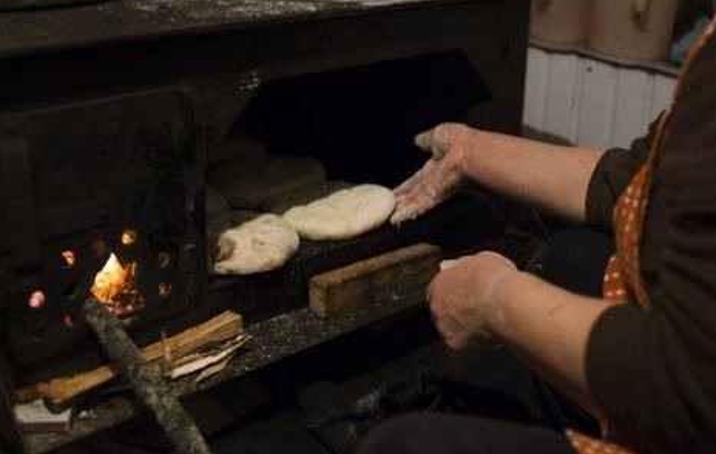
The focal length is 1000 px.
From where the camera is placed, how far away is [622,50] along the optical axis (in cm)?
222

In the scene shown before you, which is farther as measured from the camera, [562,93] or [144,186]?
[562,93]

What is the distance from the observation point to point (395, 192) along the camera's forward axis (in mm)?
1796

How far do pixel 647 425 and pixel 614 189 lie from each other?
585mm

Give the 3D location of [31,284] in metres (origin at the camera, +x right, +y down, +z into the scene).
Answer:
(-0.40, 0.07, 1.23)

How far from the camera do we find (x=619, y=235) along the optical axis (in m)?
1.11

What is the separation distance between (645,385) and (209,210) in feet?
2.98

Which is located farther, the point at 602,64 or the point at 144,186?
the point at 602,64

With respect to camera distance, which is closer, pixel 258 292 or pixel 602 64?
pixel 258 292

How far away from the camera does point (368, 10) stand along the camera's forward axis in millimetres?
1478

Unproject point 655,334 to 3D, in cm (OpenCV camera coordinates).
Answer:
(27, 10, 92)

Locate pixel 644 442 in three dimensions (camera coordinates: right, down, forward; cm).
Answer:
(28, 21, 98)

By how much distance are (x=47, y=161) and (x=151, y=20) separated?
0.24m

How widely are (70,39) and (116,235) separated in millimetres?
264

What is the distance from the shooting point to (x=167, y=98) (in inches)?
50.8

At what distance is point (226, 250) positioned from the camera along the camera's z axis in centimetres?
151

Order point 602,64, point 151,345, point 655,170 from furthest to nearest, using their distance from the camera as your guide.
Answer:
point 602,64 > point 151,345 > point 655,170

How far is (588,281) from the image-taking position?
1.40 metres

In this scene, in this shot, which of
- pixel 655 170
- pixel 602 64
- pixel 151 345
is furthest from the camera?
pixel 602 64

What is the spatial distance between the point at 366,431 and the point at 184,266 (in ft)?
1.43

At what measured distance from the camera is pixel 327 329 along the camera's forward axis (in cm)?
158

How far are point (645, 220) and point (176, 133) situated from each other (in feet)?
2.03

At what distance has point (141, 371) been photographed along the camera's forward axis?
124cm
